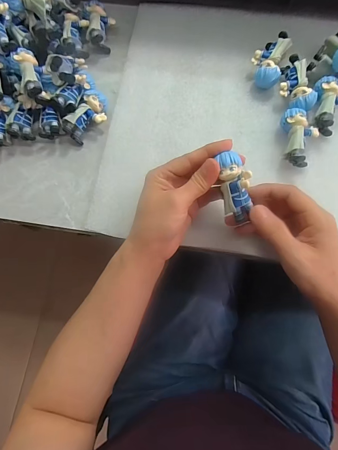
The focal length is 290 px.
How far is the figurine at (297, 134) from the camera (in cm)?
31.6
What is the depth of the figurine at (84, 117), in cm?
33.3
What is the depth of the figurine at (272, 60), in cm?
33.7
